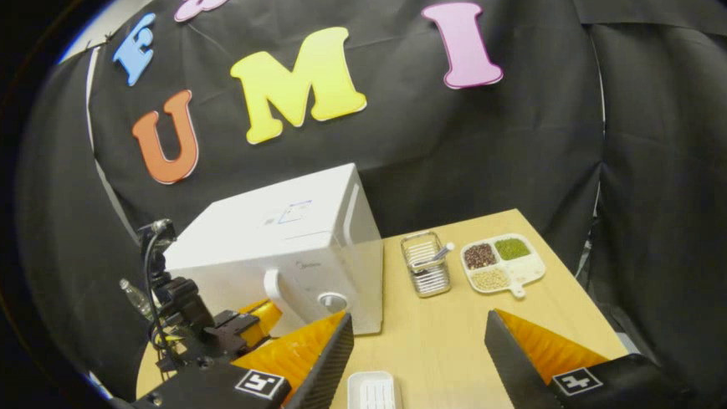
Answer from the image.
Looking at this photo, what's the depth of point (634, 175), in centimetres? 47.9 cm
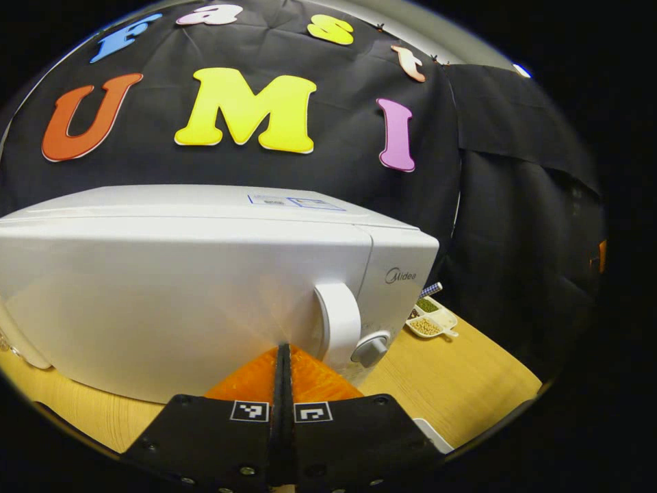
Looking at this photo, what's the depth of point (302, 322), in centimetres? 12.8 cm
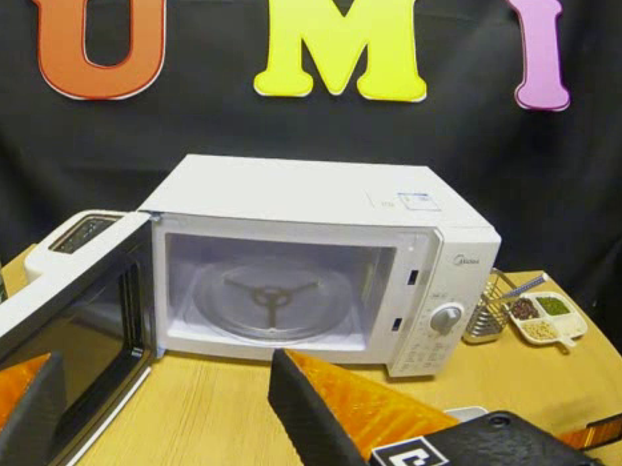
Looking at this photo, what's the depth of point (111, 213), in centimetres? 58.2 cm
